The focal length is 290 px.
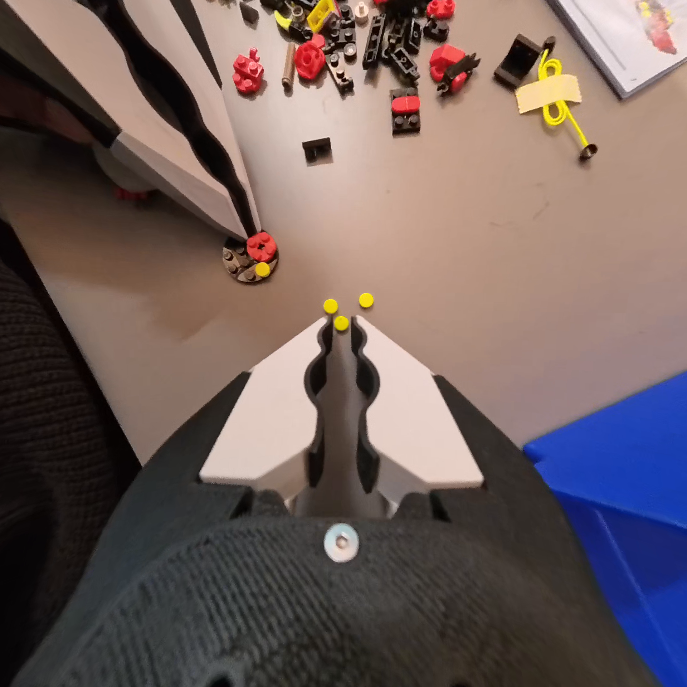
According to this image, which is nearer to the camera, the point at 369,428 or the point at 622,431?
the point at 369,428

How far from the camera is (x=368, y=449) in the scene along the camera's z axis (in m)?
0.072

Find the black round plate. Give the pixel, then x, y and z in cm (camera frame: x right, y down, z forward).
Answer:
[238,266], at (-6.1, -4.5, 16.6)

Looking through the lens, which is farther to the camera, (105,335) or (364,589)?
(105,335)

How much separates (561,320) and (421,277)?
7.9cm

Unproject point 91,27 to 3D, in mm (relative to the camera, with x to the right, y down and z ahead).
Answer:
(-90, -112, 102)

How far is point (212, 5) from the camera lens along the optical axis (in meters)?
0.177

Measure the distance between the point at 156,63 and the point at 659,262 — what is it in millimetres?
263

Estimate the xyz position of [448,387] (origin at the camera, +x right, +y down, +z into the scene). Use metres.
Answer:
(0.033, 0.014, 0.089)

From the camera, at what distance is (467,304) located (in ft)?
0.527

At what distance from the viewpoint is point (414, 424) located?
7.7 centimetres

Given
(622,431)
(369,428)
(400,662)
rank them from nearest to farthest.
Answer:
1. (400,662)
2. (369,428)
3. (622,431)

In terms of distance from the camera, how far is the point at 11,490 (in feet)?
0.433

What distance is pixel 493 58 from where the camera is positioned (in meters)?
0.167

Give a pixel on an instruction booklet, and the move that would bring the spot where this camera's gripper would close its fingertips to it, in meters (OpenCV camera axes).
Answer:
[632,40], offset (0.160, -0.153, 0.007)

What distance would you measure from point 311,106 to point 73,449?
22.8 centimetres

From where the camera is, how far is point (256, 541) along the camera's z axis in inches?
1.96

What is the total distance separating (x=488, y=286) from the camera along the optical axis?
0.527 ft

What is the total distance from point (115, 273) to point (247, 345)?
0.091m
